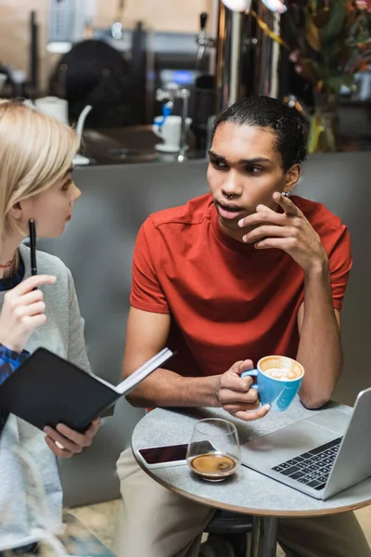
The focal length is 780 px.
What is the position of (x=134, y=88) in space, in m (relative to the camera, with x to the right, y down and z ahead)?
(-0.34, -1.27, 5.23)

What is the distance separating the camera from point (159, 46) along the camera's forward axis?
5484mm

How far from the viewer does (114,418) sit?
2344 millimetres

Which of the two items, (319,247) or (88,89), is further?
(88,89)

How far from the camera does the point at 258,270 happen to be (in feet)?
5.83

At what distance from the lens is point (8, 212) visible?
4.39 ft

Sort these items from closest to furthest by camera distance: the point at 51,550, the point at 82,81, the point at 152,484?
the point at 51,550 < the point at 152,484 < the point at 82,81

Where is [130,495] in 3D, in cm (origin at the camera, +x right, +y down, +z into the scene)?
(-12, 46, 166)

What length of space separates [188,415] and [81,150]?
1.33 m

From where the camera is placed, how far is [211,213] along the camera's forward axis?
1.83 meters

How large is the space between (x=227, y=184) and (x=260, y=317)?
327 mm

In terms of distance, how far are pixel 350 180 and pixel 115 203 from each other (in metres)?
0.80

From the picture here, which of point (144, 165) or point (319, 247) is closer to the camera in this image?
point (319, 247)

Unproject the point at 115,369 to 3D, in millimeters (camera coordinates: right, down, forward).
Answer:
(-208, 271, 2311)

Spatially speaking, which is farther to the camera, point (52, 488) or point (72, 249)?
point (72, 249)

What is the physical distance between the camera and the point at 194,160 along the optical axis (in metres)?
2.47

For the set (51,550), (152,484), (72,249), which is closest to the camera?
(51,550)

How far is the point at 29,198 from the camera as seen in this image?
1.33 meters

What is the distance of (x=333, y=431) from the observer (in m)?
1.52

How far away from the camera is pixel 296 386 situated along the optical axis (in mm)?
1366

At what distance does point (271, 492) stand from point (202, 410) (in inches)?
12.4

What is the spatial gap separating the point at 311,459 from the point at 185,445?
0.23 m

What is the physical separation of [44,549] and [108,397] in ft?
0.98
